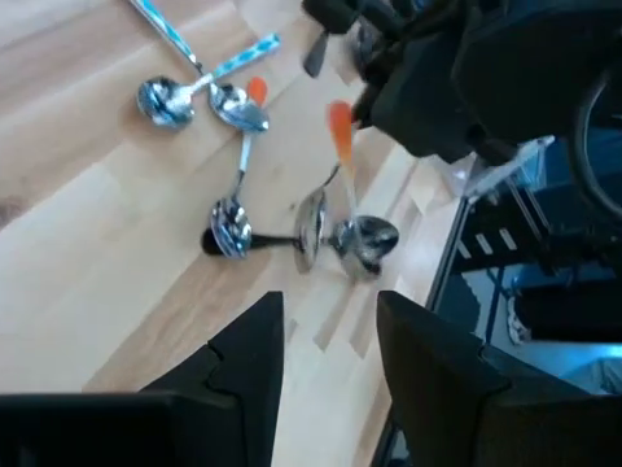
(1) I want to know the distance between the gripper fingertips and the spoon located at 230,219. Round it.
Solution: 20 centimetres
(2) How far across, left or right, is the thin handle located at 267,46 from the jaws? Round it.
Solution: 3 centimetres left
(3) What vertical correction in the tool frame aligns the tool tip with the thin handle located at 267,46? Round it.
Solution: 9 centimetres up
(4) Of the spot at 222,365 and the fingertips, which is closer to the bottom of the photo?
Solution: the spot at 222,365
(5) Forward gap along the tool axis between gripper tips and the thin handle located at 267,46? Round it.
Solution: 32 centimetres
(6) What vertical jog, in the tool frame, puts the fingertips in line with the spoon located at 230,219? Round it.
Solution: 3 centimetres down
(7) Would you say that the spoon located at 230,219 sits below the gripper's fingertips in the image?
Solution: no
